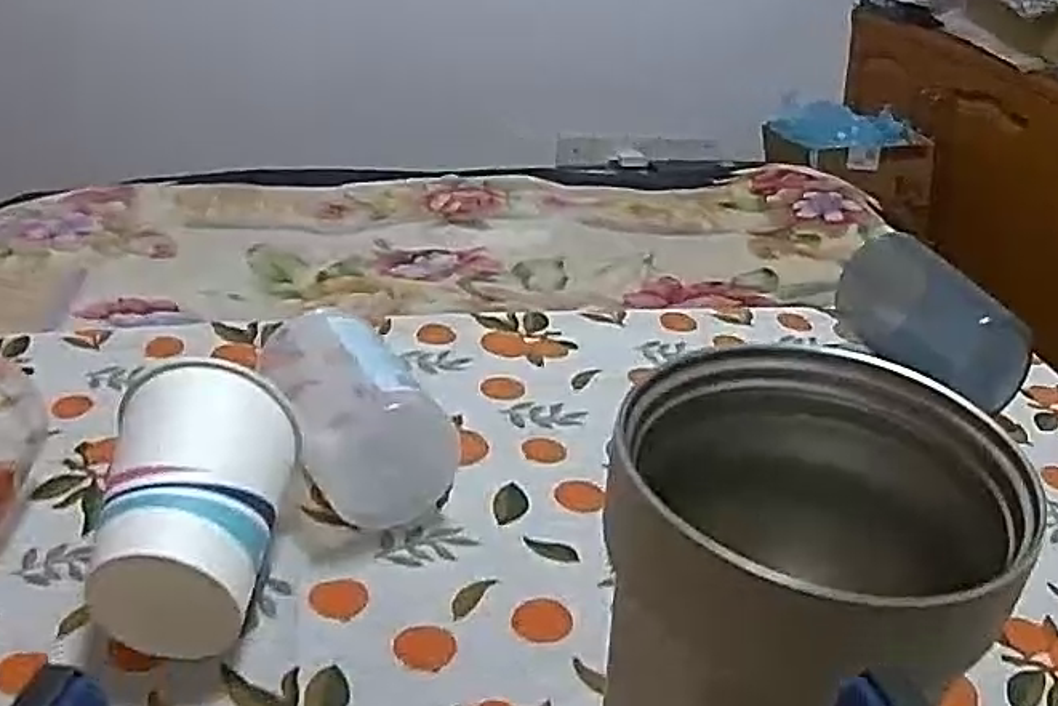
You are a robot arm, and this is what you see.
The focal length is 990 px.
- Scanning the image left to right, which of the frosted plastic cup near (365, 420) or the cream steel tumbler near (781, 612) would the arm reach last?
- the cream steel tumbler
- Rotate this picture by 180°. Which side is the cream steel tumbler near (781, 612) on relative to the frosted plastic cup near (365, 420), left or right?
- left
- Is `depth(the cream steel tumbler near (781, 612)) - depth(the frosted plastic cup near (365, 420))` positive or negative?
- negative
